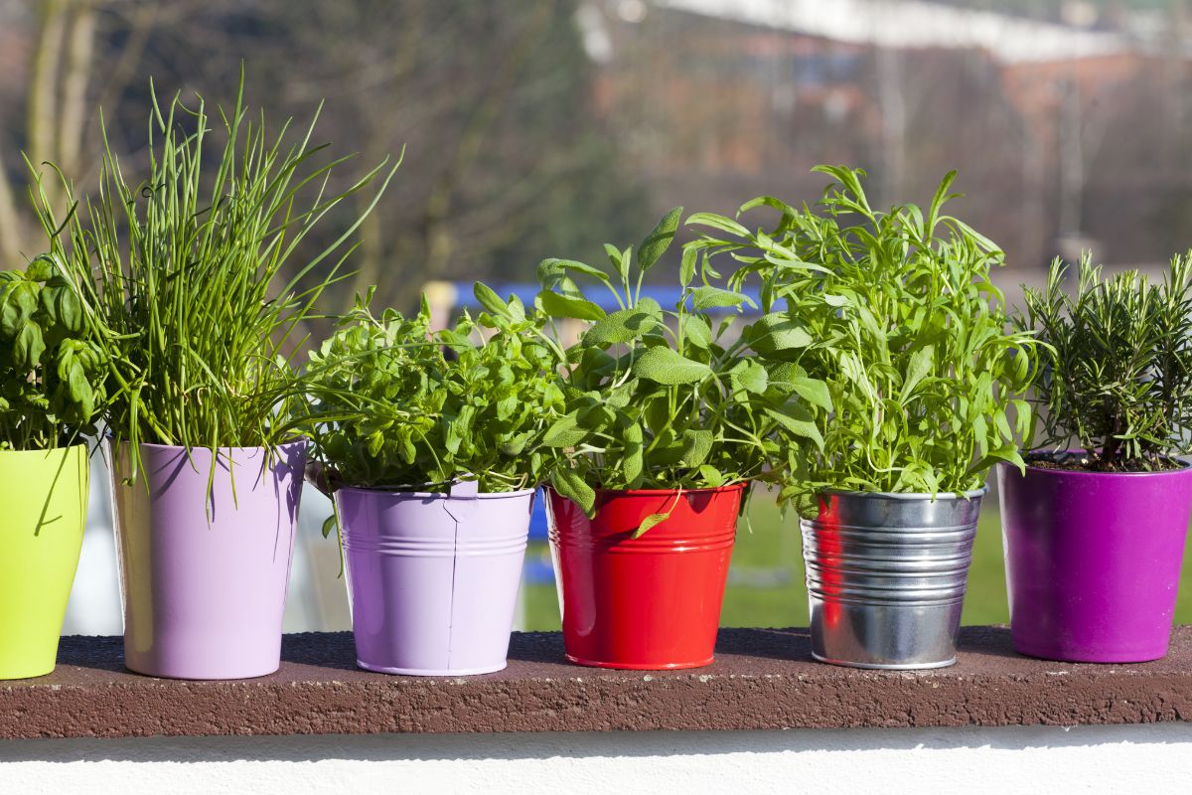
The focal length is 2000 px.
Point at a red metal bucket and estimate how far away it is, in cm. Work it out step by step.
Pixel: (643, 575)
Endpoints: (568, 659), (738, 483)
Span in the image = sqrt((738 - 568)^2 + (659 - 483)^2) = 245 px
Real span ≈ 16.1 cm
Distance from the camera = focal length * real span / span in the image = 2000 * 16.1 / 245 = 131.4 cm
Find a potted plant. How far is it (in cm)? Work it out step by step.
Pixel: (204, 381)
Endpoints: (199, 103), (204, 676)
Span in the image = sqrt((204 - 199)^2 + (676 - 103)^2) = 573 px
Real span ≈ 36.9 cm
Distance from the camera = focal length * real span / span in the image = 2000 * 36.9 / 573 = 128.8 cm
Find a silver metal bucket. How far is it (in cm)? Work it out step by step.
Pixel: (888, 577)
Endpoints: (850, 663), (926, 496)
Span in the image = sqrt((926 - 850)^2 + (663 - 496)^2) = 183 px
Real span ≈ 12.0 cm
Distance from the camera = focal length * real span / span in the image = 2000 * 12.0 / 183 = 131.1 cm
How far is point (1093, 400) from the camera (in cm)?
134.9
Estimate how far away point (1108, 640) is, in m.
1.344
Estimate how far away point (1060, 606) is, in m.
1.351
